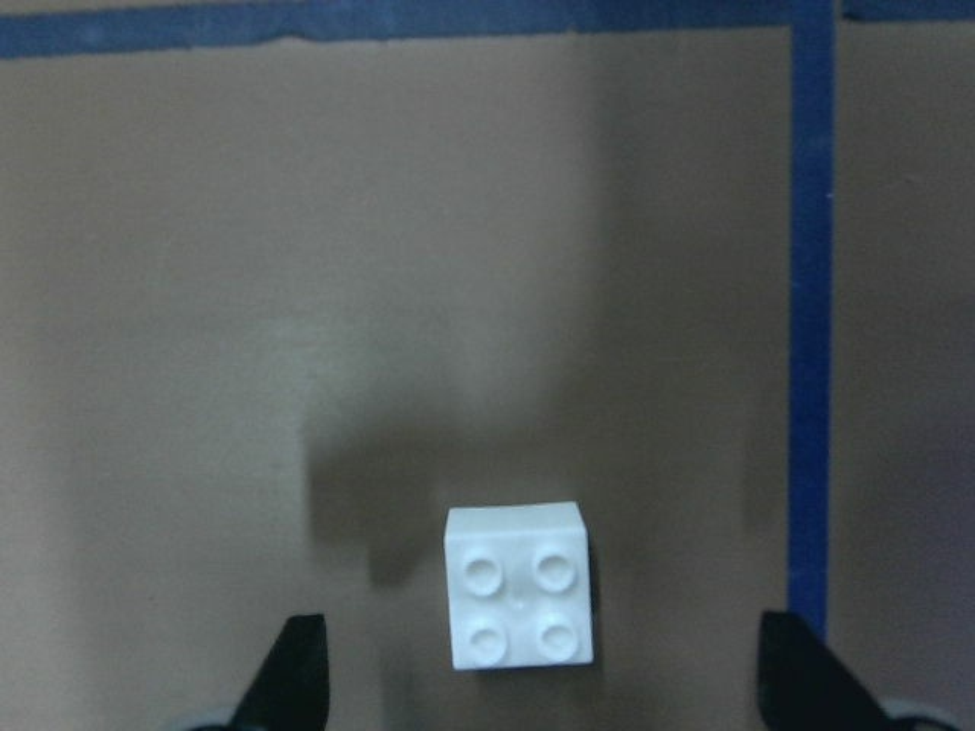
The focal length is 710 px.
To point directly at the block, which way does the arm need to shift in the wrist camera view, upward or downward?
Up
